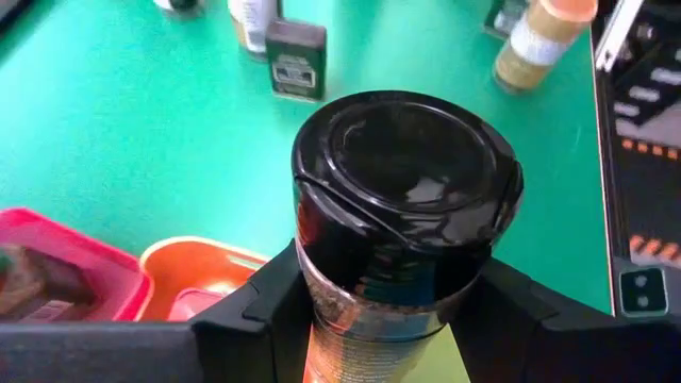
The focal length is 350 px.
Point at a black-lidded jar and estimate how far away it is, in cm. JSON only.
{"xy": [408, 173], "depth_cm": 6.5}
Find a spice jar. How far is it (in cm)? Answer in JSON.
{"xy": [557, 19], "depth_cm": 33.2}
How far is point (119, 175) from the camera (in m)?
0.35
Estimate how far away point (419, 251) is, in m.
0.06
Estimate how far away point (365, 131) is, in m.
0.07
